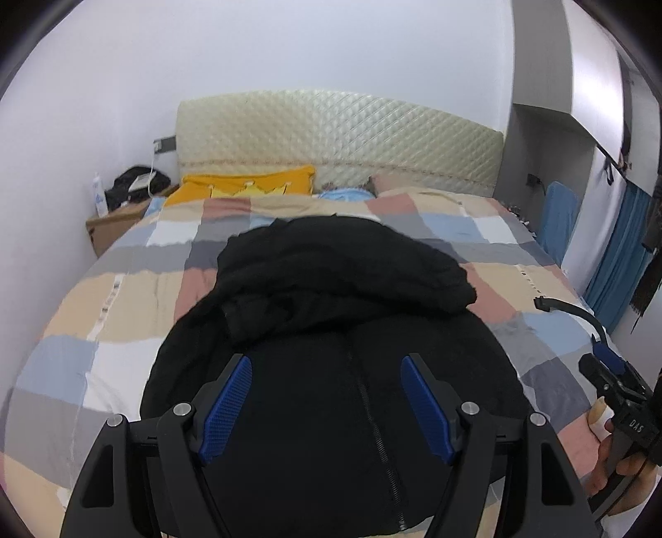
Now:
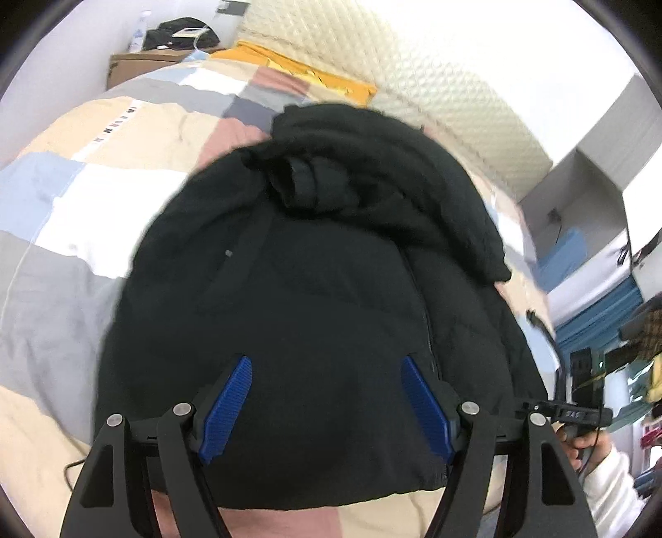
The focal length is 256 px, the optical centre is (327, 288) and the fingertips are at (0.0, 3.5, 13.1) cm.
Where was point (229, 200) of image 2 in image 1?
[189, 356]
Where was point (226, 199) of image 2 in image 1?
[187, 356]
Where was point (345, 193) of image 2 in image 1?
[269, 316]
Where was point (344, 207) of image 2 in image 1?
[273, 327]
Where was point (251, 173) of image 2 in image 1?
[198, 329]
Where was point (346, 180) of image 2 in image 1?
[266, 305]
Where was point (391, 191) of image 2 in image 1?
[305, 296]
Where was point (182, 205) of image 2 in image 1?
[158, 372]
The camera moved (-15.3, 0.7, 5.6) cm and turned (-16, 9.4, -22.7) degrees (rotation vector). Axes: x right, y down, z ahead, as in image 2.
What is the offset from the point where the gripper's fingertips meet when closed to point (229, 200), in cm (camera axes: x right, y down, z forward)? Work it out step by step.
Same point in image 1: (189, 356)
Lens distortion: too large to triangulate
Estimated depth ≈ 22.7 cm
Right of the camera ≈ -9.6 cm
Down from the camera ≈ -8.7 cm
From the fingertips = (right, down, depth) − fingertips = (-9.6, -8.7, 22.7) − (0.0, 3.5, 13.1) = (-9.6, -12.2, 9.6) cm
Between the fingers? no
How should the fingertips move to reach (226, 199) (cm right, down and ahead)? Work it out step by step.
Same point in image 1: (187, 356)
Lens distortion: too large to triangulate
Estimated depth ≈ 22.6 cm
Right of the camera ≈ -9.9 cm
Down from the camera ≈ -8.8 cm
From the fingertips = (right, down, depth) − fingertips = (-9.9, -8.8, 22.6) − (0.0, 3.5, 13.1) = (-9.9, -12.3, 9.5) cm
Between the fingers? no
